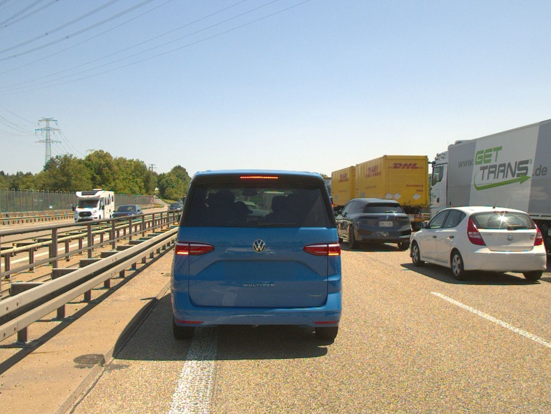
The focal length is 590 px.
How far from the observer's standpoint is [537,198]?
16307 millimetres

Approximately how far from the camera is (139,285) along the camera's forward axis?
10443 mm

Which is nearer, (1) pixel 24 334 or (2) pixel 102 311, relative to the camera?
(1) pixel 24 334

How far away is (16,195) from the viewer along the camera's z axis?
2480 inches

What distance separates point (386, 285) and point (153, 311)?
194 inches

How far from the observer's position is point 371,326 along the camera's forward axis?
24.6ft

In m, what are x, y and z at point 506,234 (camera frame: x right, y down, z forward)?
(4.66, 0.53, 12.11)

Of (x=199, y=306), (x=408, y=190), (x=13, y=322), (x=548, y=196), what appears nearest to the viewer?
(x=13, y=322)

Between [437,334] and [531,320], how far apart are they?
5.65 feet

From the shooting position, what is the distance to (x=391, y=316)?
8.20 meters

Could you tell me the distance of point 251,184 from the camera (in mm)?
6102

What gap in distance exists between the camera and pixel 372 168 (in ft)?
117

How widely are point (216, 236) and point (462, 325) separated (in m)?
3.67

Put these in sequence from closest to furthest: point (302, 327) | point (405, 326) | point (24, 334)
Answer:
point (24, 334), point (302, 327), point (405, 326)

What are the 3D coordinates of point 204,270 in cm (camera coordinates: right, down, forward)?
(-73, 62, 602)

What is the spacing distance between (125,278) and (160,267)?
2026 millimetres

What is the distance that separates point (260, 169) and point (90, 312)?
3.14 metres

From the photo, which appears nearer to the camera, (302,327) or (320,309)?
(320,309)

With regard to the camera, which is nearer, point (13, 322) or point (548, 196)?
point (13, 322)

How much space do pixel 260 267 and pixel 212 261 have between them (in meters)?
0.49

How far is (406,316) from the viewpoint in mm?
8248

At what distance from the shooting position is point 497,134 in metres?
18.7

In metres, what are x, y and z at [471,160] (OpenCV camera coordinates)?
(6.74, -1.52, 20.56)
